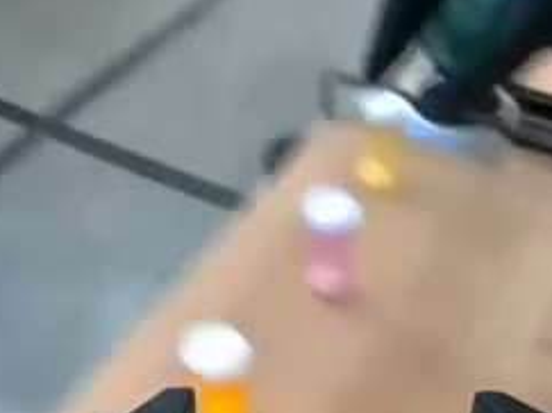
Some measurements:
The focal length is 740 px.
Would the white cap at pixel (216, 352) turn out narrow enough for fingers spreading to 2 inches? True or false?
True
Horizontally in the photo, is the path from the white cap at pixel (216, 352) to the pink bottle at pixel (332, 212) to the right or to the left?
right
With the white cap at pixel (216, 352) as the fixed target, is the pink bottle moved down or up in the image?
down
